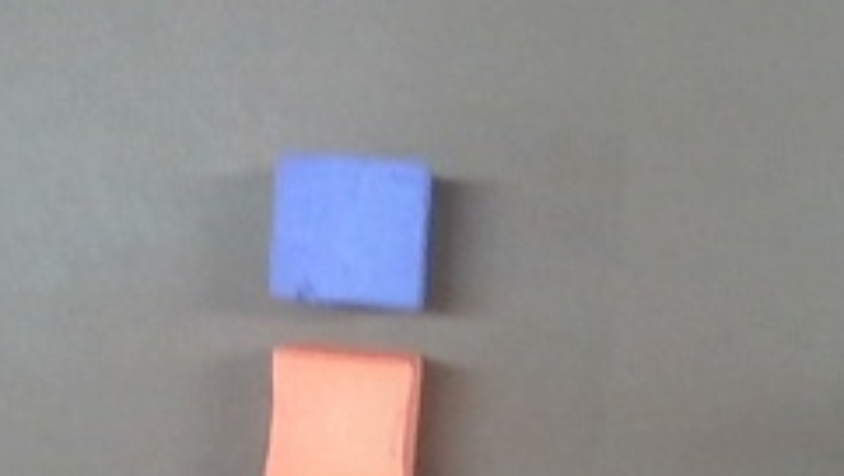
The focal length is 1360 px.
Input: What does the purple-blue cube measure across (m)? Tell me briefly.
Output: The width of the purple-blue cube is 0.061m.
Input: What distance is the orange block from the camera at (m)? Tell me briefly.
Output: The orange block has a depth from the camera of 0.558m.
